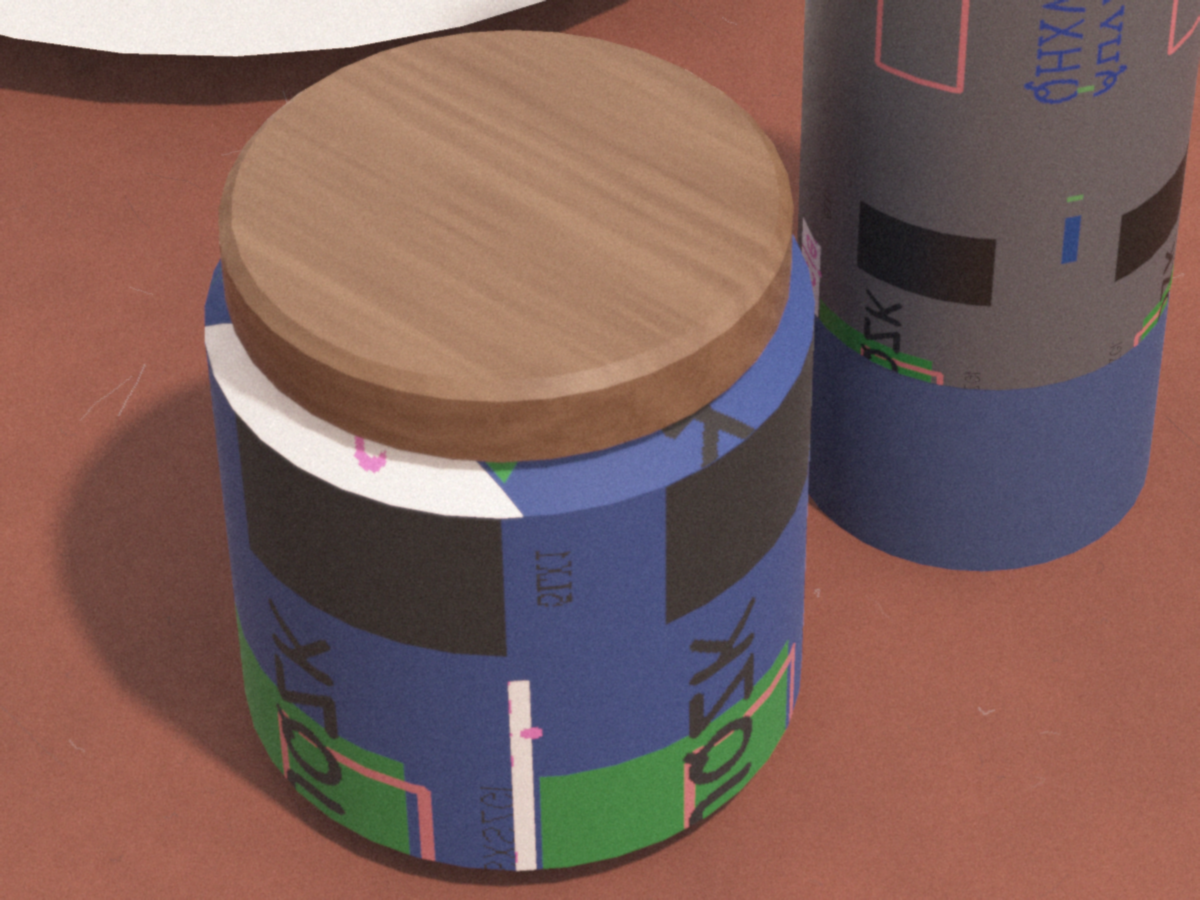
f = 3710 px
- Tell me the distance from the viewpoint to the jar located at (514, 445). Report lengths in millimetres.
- Around 495 mm.
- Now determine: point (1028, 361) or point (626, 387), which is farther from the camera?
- Point (1028, 361).
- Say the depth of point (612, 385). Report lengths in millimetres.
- Around 492 mm.
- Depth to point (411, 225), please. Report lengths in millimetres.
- Around 513 mm.
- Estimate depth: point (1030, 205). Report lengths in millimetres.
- Around 549 mm.
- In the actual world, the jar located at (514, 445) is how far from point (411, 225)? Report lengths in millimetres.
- Around 38 mm.
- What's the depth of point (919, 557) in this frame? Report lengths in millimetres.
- Around 602 mm.
